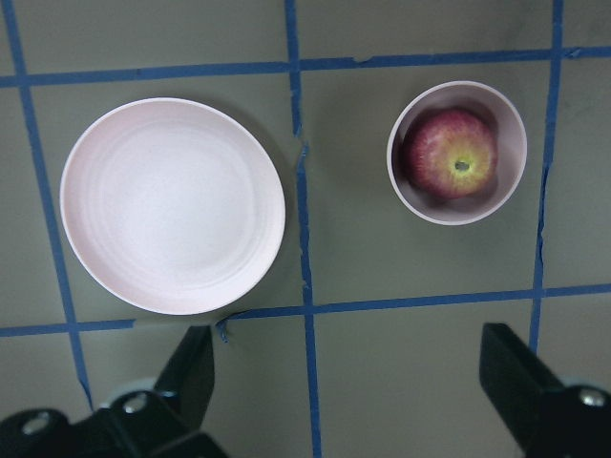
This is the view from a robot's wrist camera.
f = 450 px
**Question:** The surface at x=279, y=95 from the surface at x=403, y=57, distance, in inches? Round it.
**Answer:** roughly 5 inches

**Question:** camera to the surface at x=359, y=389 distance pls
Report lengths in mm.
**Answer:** Roughly 482 millimetres from the viewpoint.

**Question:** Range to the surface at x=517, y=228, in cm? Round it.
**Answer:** Estimated at 45 centimetres.

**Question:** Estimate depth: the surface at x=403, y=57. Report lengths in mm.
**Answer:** 403 millimetres.

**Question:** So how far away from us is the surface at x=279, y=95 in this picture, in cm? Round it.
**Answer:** Looks like 40 centimetres.

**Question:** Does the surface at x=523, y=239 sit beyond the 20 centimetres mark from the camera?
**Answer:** yes

